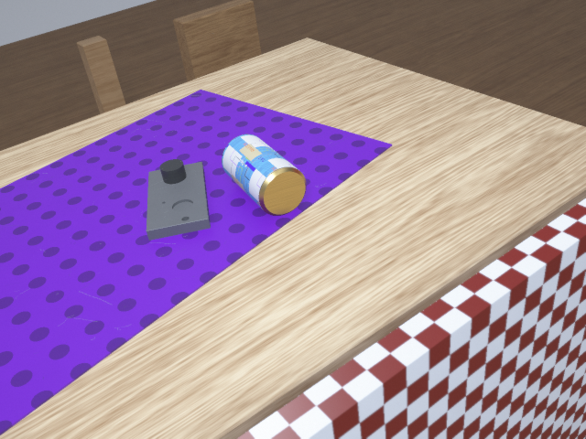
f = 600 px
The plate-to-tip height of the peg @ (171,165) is 2.0 cm.
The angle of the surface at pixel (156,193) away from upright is 90 deg.
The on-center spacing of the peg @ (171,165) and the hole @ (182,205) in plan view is 7.6 cm.
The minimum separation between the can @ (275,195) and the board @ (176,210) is 3.1 cm.
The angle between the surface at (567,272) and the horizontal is 90 deg.
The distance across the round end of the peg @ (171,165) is 3.3 cm.
